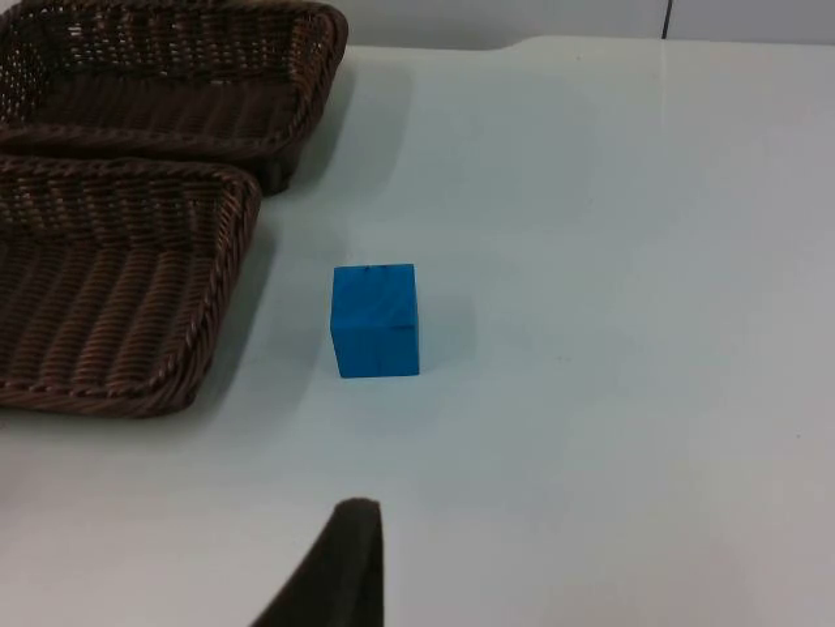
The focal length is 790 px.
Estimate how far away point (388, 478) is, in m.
0.441
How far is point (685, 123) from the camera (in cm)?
62.9
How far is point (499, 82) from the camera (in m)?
0.678
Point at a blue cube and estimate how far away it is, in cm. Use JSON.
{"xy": [375, 299], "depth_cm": 46.2}
